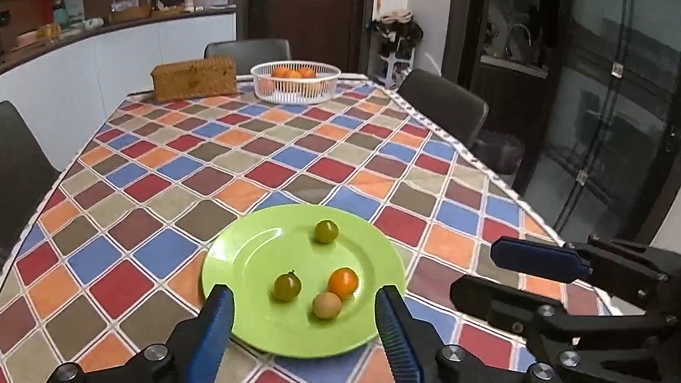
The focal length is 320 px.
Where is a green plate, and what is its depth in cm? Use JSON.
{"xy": [269, 243], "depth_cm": 39.0}
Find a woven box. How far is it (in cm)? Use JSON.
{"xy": [202, 78], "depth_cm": 85.2}
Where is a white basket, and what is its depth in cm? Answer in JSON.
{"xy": [274, 90], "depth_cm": 83.2}
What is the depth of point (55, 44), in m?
1.026
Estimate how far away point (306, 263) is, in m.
0.369
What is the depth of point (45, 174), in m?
0.848
